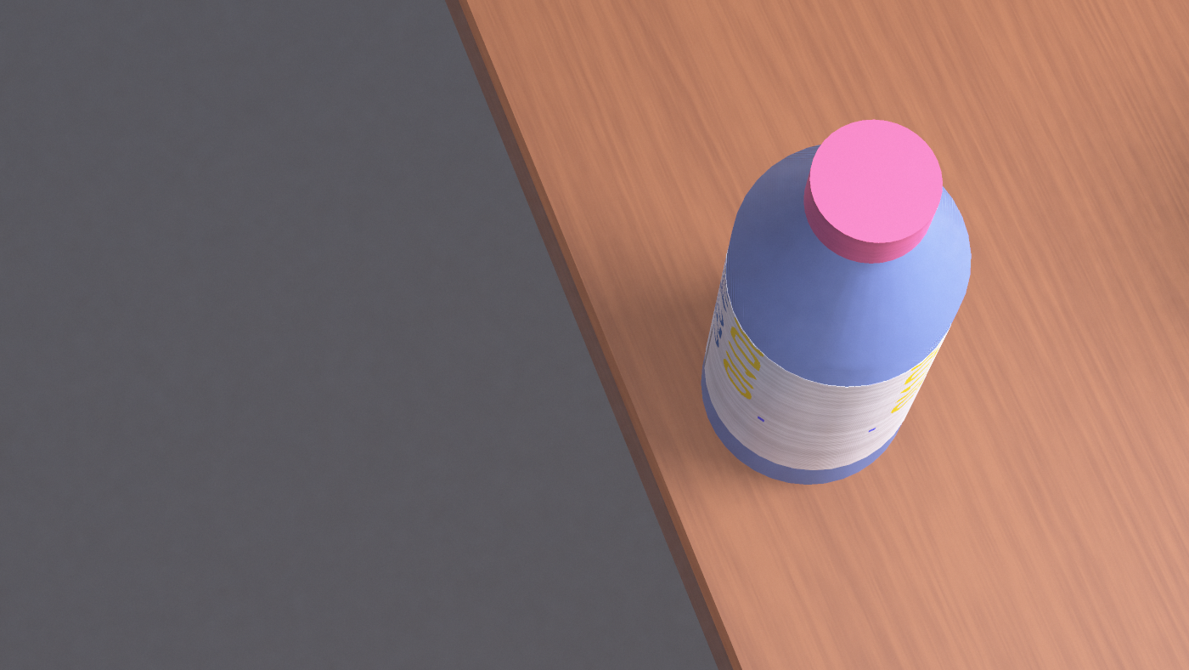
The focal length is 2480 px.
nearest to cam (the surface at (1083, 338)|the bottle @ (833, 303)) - the bottle @ (833, 303)
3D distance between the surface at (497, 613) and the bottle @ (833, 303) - 91 centimeters
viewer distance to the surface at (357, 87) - 158 centimeters
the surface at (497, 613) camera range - 147 centimeters
